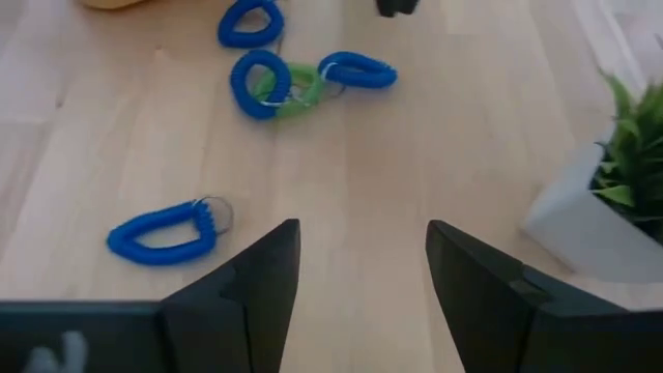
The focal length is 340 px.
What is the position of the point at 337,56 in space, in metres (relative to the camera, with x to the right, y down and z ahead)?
(0.005, -0.098, 0.254)

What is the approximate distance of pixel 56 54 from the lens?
232 millimetres

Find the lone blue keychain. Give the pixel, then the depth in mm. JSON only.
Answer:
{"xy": [161, 233], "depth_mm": 192}

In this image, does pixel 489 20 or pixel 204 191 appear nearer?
pixel 204 191

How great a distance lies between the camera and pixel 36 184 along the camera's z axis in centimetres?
19.5

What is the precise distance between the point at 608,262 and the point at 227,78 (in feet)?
0.874

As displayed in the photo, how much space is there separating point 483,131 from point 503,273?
213 millimetres

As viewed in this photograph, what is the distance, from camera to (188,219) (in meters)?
0.196

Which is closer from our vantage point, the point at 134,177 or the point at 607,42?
the point at 134,177

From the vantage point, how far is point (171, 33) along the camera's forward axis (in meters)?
0.254

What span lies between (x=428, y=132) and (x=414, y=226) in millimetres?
76

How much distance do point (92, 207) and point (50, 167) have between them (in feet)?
0.127

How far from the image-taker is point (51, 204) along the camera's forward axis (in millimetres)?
191

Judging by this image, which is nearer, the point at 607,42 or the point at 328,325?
the point at 328,325

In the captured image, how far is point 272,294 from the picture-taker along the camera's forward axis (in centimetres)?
7.8

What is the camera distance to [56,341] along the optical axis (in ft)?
0.116

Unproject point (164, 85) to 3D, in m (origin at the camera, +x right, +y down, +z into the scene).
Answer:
(-0.116, -0.070, 0.234)

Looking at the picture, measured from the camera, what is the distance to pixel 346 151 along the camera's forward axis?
23.3cm
